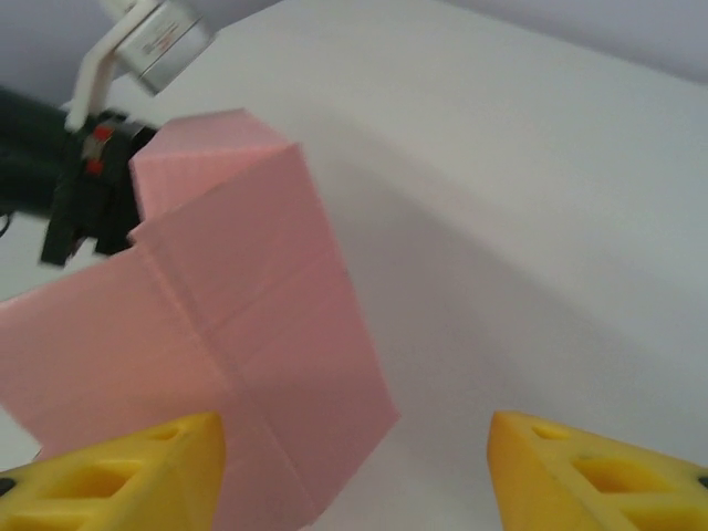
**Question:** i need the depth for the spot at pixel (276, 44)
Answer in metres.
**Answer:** 0.598 metres

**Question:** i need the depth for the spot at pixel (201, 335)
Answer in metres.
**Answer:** 0.096 metres

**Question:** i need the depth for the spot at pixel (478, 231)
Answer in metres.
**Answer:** 0.355 metres

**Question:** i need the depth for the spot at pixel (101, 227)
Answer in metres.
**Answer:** 0.201 metres

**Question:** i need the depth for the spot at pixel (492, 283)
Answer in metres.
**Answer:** 0.324 metres

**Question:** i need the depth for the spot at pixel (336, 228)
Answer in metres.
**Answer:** 0.378 metres

